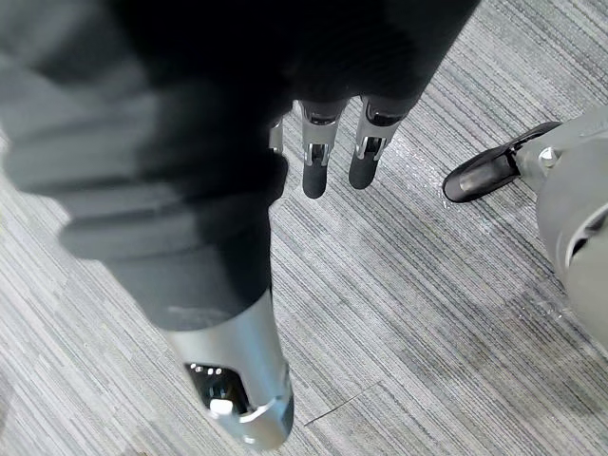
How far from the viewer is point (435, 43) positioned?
63 millimetres

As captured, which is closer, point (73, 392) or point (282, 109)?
point (282, 109)

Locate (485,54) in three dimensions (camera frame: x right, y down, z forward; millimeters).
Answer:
(330, -324, 497)

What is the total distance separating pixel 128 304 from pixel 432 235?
2.690ft

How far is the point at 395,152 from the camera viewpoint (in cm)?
56.5

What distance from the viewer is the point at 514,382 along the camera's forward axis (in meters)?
0.555

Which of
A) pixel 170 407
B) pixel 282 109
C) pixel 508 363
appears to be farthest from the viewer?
pixel 170 407

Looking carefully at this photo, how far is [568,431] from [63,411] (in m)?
1.694

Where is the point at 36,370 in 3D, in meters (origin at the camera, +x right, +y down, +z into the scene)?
(-1.118, 0.563, 1.212)

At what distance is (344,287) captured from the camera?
64.9cm

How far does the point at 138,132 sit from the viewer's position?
0.162 ft

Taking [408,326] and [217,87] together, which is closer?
[217,87]

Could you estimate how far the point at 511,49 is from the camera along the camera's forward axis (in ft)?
1.585

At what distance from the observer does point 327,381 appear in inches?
27.77

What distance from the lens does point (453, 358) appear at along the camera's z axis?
0.598m

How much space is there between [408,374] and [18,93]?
72.8cm

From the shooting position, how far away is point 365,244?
2.016 ft

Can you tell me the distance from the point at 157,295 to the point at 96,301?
102.7 centimetres

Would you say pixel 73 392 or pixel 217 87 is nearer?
pixel 217 87

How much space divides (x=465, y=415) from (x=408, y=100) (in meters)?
0.734

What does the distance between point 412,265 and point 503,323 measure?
0.645 feet

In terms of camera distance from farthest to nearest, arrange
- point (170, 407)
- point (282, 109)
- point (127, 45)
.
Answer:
point (170, 407) → point (282, 109) → point (127, 45)

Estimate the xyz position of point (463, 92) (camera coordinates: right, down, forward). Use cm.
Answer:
(29.9, -26.5, 51.5)
